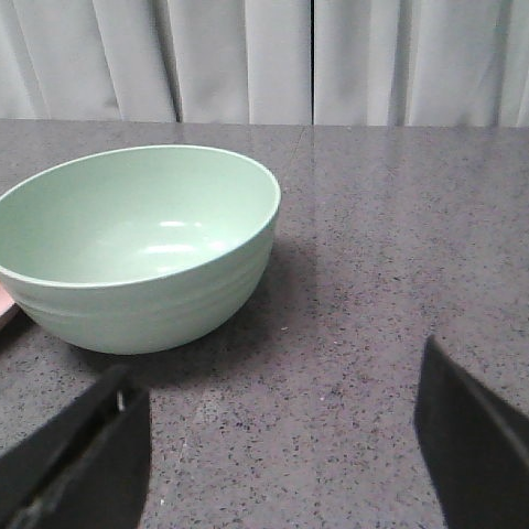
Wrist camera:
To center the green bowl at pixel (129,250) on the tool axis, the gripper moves 12.3 centimetres left and 9.0 centimetres down.
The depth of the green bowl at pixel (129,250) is 46.0 centimetres.
